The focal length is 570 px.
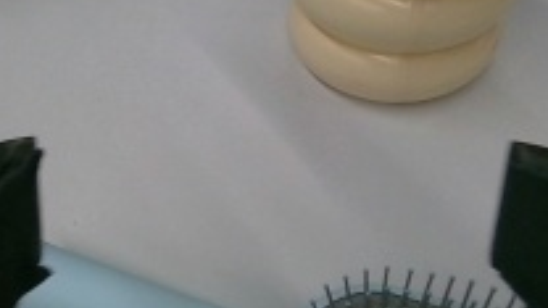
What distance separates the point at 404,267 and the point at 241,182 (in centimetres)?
7.7

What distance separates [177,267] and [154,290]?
0.014 metres

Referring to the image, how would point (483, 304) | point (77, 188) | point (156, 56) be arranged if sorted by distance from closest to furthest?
point (483, 304) < point (77, 188) < point (156, 56)

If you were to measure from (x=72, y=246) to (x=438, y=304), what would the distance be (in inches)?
5.89

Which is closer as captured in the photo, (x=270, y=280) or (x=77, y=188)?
(x=270, y=280)

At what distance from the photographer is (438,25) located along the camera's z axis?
0.240m

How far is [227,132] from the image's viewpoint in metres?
0.277

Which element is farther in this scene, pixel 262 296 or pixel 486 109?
pixel 486 109

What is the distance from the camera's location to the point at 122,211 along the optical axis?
9.90 inches

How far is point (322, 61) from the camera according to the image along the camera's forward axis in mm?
274

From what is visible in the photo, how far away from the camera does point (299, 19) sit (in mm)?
280

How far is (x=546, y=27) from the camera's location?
315 mm

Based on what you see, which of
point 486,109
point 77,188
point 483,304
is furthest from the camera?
point 486,109

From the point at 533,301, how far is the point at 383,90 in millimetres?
183

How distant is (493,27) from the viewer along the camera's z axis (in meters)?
0.265

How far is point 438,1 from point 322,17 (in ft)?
0.158

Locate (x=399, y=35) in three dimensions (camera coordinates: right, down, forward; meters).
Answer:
(0.052, -0.050, 0.244)

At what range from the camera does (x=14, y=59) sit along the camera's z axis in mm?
312

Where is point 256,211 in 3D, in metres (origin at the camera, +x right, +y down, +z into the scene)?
(-0.008, 0.025, 0.250)

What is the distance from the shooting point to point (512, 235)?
3.89 inches

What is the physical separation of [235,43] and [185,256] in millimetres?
129

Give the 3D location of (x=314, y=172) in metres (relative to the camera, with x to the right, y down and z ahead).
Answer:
(0.018, 0.008, 0.262)
